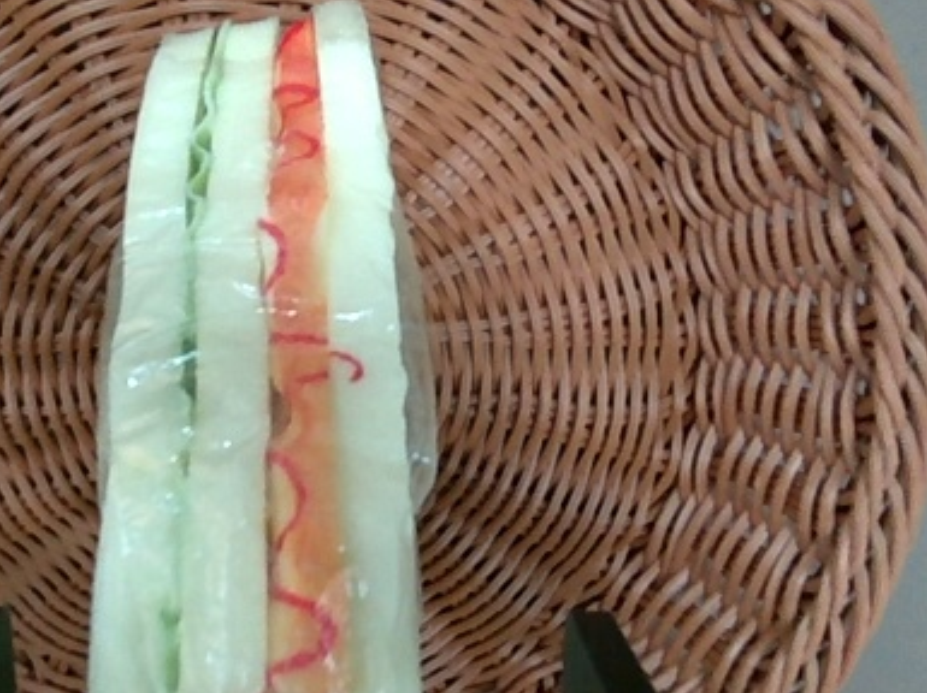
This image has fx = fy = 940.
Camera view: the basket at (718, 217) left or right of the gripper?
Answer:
Right
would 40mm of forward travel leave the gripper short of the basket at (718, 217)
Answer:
Yes
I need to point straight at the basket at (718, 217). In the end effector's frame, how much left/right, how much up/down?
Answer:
Right by 95mm, up by 67mm
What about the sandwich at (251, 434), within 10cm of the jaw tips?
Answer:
Yes
